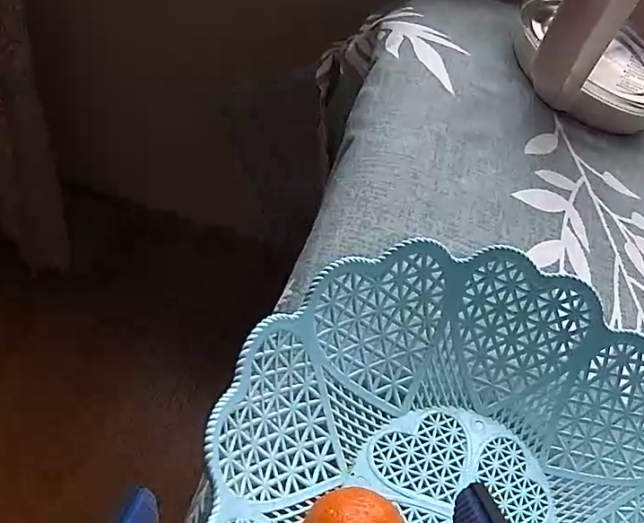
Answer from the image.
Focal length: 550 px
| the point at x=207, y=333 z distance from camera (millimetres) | 1016 |
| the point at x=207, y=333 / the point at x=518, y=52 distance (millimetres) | 770 |
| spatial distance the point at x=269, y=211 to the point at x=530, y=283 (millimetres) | 778 |
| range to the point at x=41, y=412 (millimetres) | 884 |
